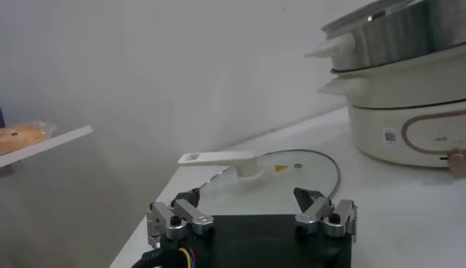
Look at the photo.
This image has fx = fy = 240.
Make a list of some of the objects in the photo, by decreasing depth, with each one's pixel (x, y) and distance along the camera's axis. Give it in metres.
1. orange packaged item: [15, 138], 0.439 m
2. glass pot lid: [285, 171], 0.418 m
3. white shelf: [6, 159], 0.405 m
4. white electric steamer pot: [399, 67], 0.271 m

